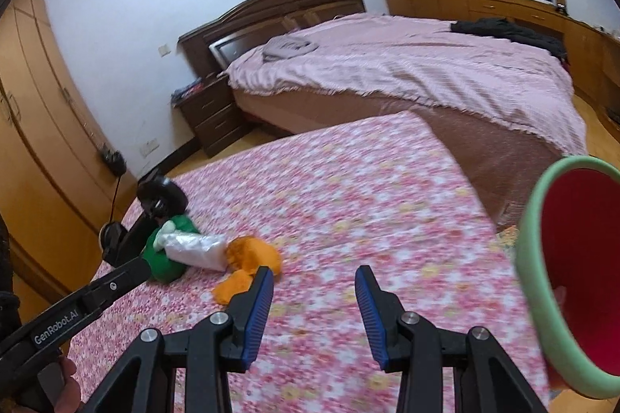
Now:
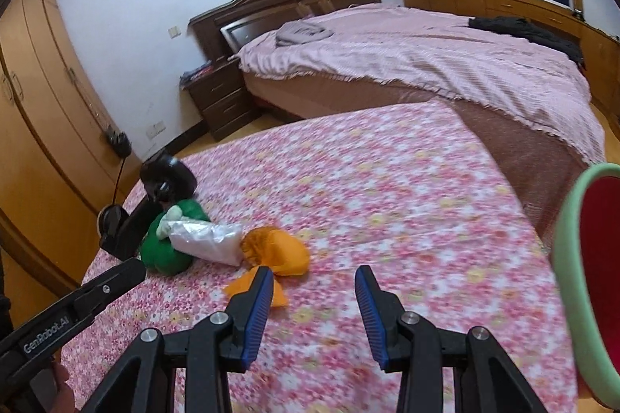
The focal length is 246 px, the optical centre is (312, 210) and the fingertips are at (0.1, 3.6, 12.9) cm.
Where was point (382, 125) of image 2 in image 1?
[352, 140]
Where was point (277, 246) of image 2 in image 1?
[254, 252]
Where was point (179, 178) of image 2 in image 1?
[171, 196]
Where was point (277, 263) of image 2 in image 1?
[254, 266]
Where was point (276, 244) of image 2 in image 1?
[252, 251]
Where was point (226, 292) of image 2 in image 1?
[214, 294]
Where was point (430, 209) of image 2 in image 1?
[389, 214]
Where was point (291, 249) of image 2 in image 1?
[265, 254]
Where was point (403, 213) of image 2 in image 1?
[364, 219]
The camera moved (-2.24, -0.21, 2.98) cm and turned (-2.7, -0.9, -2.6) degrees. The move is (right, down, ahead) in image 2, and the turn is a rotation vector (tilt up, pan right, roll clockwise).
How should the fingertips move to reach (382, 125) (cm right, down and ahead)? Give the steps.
In image 1: (352, 140)
Lens distortion: too large to triangulate
Depth ≈ 28.0 cm
Right of the camera ≈ 8.5 cm
Down from the camera ≈ -10.3 cm
Offset = (right, down, depth) - fingertips = (8.5, -10.3, 28.0) - (0.1, 3.6, 12.9) = (8.4, -13.9, 15.1) cm
Would closing now pinch that exact spot? no
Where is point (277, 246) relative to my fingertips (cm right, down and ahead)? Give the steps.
In image 1: (254, 252)
Lens distortion: too large to triangulate
Depth ≈ 17.2 cm
Right of the camera = (x - centre x) * depth / focal length = (277 - 312) * 17.2 / 246 = -2.4 cm
Down from the camera = (y - centre y) * depth / focal length = (246 - 210) * 17.2 / 246 = 2.5 cm
Offset = (right, down, depth) - fingertips = (-2.4, 2.5, 17.2) - (0.1, 3.6, 12.9) = (-2.5, -1.1, 4.3) cm
Would closing now pinch that exact spot? no
